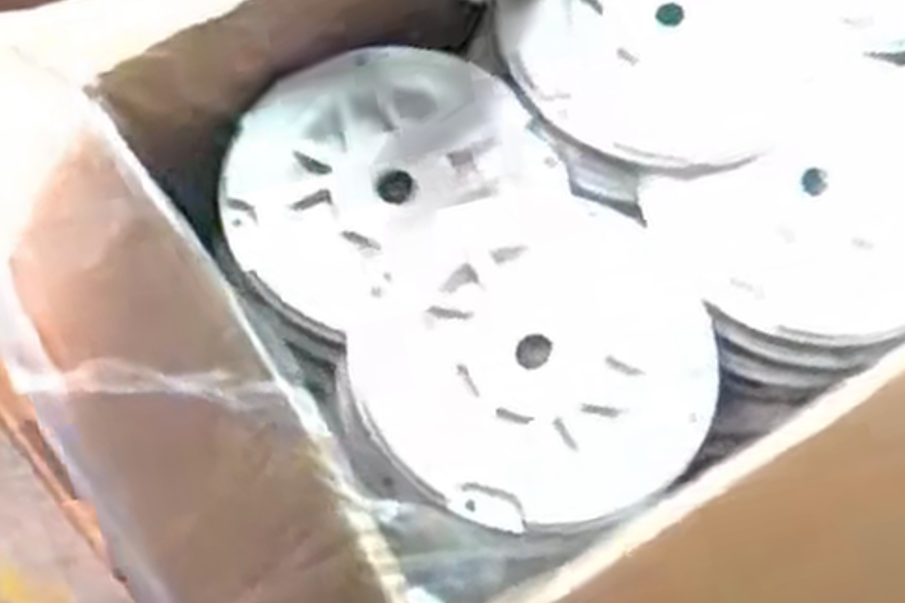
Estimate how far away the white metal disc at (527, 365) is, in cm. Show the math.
Edges: (338, 370), (720, 370)
Physical span ≈ 14.9 cm
Span in pixels = 720 − 338 = 382 px
Focal length ≈ 1430 px
Distance from the camera = focal length × physical span / span in pixels = 1430 × 14.9 / 382 = 55.8 cm
